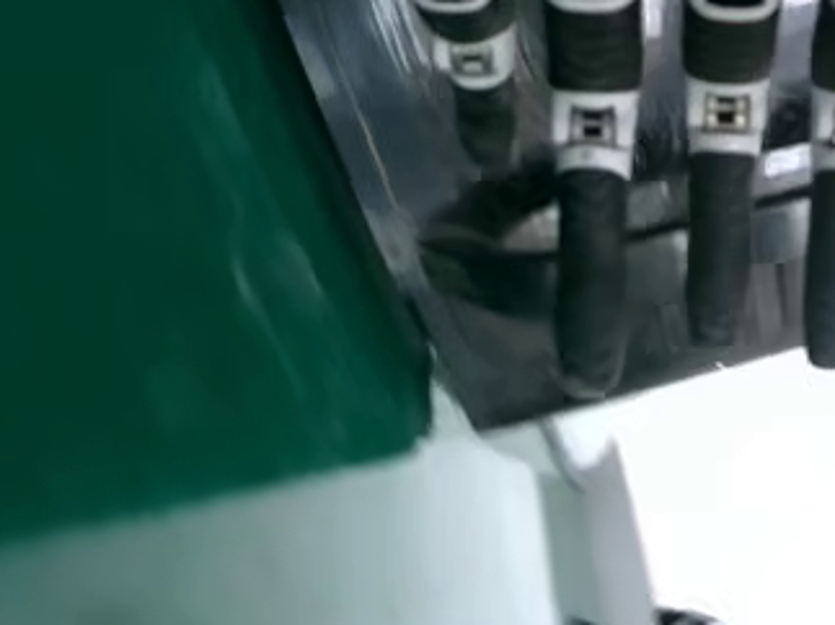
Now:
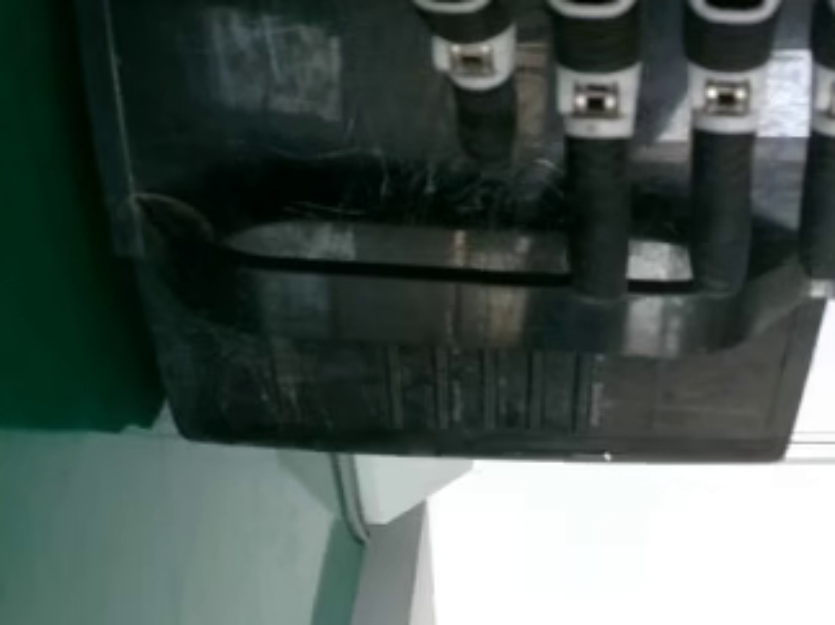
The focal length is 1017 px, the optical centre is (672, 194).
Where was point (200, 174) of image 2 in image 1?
[462, 195]
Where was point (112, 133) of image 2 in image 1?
[372, 184]
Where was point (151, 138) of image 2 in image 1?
[409, 177]
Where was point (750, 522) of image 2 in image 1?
out of view
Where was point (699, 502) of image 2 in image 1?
out of view
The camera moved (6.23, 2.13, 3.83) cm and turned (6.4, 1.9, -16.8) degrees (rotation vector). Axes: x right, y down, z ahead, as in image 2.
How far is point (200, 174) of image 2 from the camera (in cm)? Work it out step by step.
Same point in image 1: (462, 195)
Lens distortion: too large to triangulate
Depth ≈ 29.4 cm
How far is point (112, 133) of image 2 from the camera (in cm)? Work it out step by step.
Same point in image 1: (372, 184)
Lens distortion: too large to triangulate
Depth ≈ 28.1 cm
